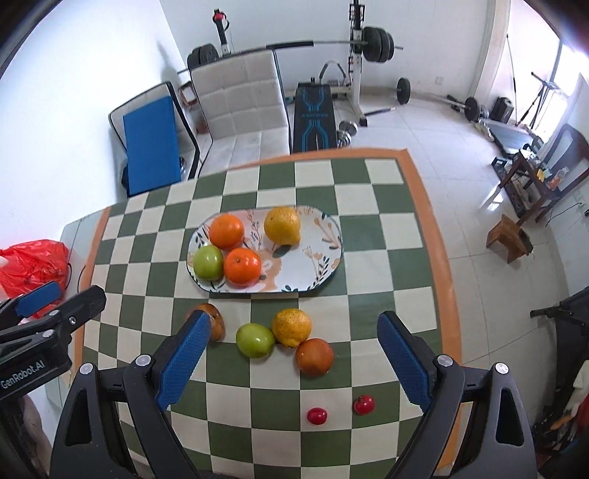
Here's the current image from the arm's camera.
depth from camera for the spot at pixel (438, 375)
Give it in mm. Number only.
61

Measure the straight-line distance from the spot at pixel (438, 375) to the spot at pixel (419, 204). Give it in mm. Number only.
428

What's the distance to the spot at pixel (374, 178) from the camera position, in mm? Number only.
447

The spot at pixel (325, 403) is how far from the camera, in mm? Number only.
290

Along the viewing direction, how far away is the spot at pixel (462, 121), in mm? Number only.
1595

